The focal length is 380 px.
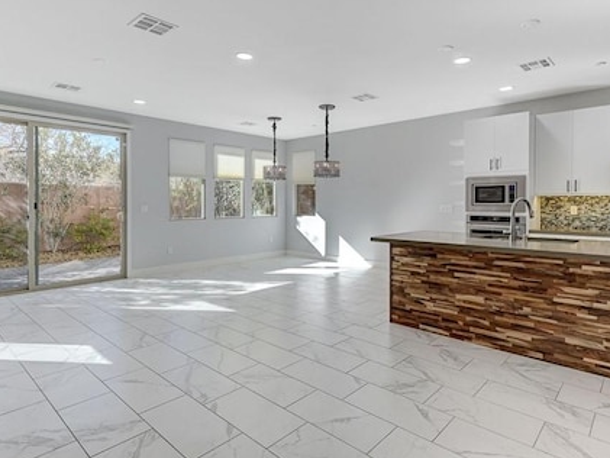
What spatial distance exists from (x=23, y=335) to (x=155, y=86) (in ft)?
10.4

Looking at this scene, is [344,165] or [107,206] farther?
[344,165]

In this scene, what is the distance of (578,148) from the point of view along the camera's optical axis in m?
4.70

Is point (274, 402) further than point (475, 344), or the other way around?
point (475, 344)

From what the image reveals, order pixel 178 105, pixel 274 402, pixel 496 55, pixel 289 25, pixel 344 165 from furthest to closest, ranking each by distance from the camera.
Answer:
1. pixel 344 165
2. pixel 178 105
3. pixel 496 55
4. pixel 289 25
5. pixel 274 402

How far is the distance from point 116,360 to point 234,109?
165 inches

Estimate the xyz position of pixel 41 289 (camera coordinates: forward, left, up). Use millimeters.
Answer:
(5814, 3835, -851)

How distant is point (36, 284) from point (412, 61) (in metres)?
5.99

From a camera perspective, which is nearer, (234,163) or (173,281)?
(173,281)

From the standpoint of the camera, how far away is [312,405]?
8.31ft

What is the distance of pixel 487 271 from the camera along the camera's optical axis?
3390 millimetres

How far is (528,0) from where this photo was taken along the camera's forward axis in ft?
8.67

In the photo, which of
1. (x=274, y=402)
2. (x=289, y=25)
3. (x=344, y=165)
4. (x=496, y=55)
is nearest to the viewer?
(x=274, y=402)

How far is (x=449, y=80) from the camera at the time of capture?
4526 mm

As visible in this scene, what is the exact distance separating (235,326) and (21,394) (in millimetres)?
1798

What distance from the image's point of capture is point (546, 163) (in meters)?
4.99

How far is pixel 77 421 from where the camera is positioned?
2431mm

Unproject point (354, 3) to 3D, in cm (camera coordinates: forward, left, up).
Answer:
(274, -38, 171)

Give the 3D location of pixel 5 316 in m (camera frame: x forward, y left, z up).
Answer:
(4.55, 3.39, -0.97)

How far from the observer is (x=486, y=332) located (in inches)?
135

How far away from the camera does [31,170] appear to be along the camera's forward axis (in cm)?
558

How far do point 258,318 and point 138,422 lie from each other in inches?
80.8

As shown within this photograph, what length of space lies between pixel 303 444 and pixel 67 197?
5.58 m
